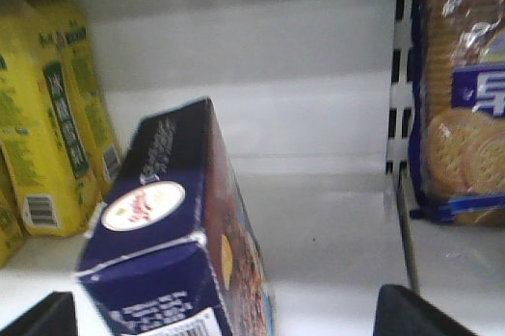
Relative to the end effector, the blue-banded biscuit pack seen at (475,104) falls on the right.
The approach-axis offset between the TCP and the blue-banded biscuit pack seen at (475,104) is 207 mm.
